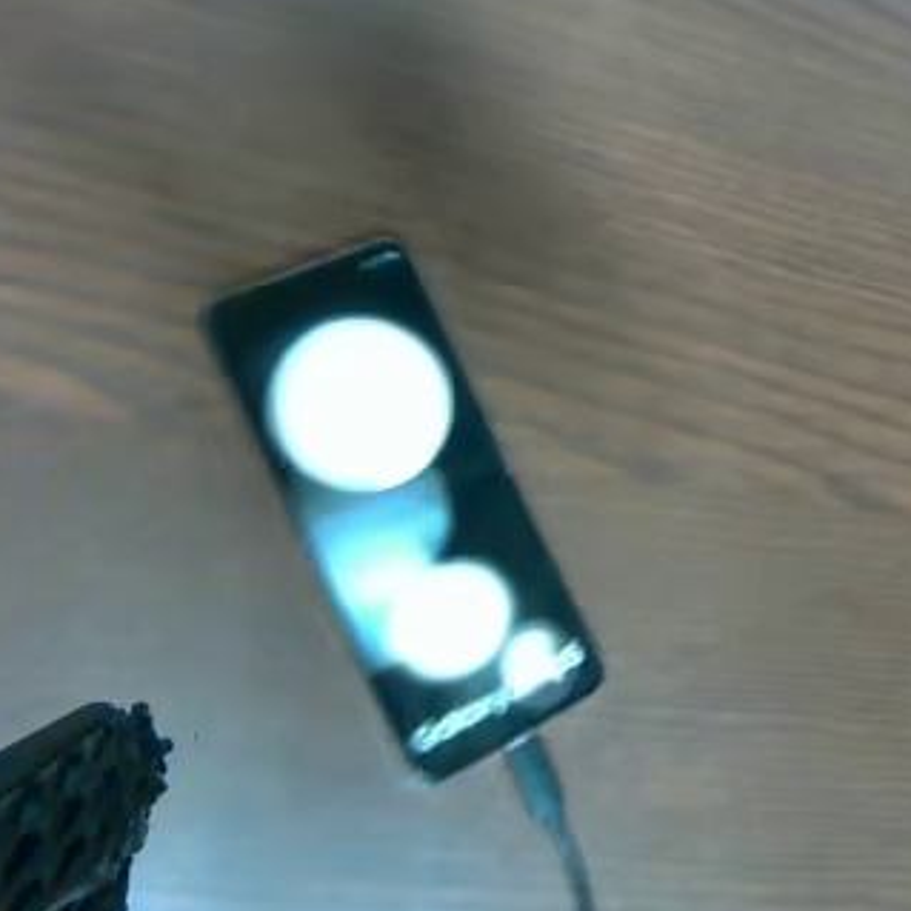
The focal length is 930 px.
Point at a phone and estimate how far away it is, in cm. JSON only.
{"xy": [395, 506], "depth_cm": 29.1}
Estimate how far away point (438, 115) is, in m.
0.327
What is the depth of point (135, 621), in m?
0.270
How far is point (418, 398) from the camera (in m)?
0.299
